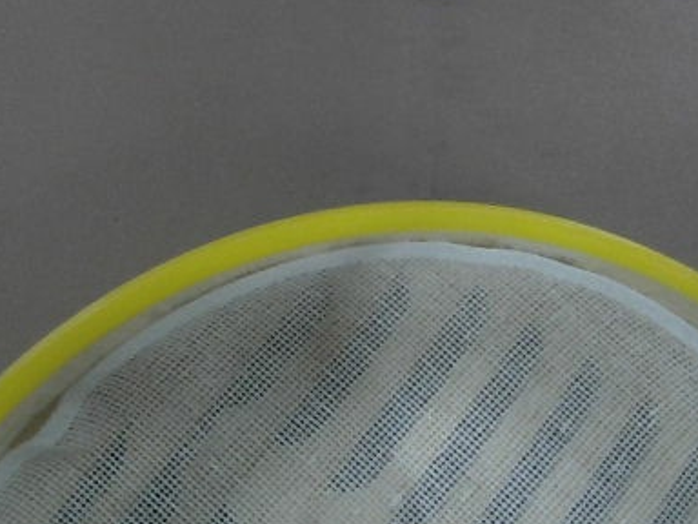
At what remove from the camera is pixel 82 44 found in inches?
9.34

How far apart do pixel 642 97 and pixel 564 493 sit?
116mm

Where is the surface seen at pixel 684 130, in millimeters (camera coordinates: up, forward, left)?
(38, 240, -97)

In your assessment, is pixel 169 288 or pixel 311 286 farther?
pixel 311 286

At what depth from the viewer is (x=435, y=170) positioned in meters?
0.23

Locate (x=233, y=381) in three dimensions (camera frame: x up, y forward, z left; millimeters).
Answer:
(-27, 193, 26)

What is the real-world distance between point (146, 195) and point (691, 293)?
0.14 meters

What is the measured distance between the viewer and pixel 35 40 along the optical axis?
0.24m

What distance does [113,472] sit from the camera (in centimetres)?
18.8

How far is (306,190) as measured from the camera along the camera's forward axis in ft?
0.76

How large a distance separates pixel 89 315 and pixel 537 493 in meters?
0.11

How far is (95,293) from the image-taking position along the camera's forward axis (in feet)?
0.73

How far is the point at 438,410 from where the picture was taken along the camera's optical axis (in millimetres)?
198

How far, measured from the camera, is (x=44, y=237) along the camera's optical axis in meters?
0.23

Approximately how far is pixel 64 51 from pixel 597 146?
0.15m

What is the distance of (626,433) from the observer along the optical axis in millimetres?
197

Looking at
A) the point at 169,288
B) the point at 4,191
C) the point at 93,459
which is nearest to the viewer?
the point at 169,288

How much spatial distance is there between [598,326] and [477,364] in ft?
0.10

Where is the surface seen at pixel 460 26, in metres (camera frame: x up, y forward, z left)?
(0.069, 0.243, -0.033)

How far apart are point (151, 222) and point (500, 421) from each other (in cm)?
10.5

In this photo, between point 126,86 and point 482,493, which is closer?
point 482,493

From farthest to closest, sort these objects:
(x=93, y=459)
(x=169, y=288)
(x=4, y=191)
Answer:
(x=4, y=191), (x=93, y=459), (x=169, y=288)

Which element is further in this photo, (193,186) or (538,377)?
(193,186)
